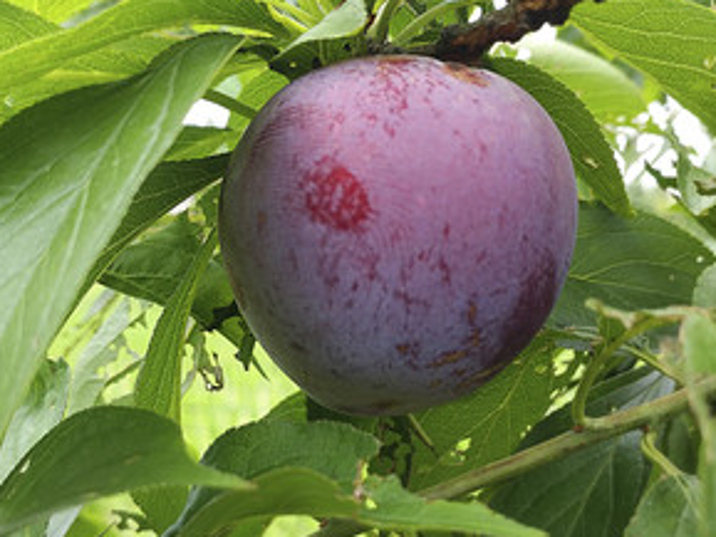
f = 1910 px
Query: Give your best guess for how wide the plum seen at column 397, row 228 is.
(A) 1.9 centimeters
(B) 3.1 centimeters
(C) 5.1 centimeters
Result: (C)
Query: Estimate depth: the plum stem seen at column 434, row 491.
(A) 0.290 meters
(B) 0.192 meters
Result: (A)
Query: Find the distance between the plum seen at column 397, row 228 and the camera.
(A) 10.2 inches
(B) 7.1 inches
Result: (A)
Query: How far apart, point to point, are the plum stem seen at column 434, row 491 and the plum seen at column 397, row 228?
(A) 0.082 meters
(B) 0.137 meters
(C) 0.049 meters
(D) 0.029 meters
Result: (C)
